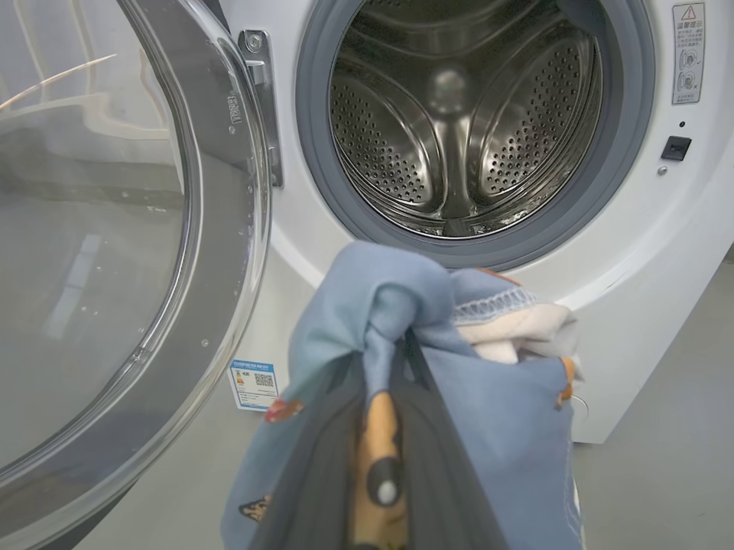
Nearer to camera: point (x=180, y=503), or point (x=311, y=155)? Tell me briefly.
Pretty sure it's point (x=311, y=155).
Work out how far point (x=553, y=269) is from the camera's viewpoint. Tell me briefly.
About 40.3 cm from the camera.
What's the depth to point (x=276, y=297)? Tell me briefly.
Roughly 44.6 cm.
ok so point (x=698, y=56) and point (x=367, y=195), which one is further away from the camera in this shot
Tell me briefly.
Point (x=367, y=195) is the farther one.
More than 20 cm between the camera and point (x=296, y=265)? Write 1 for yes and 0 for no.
1
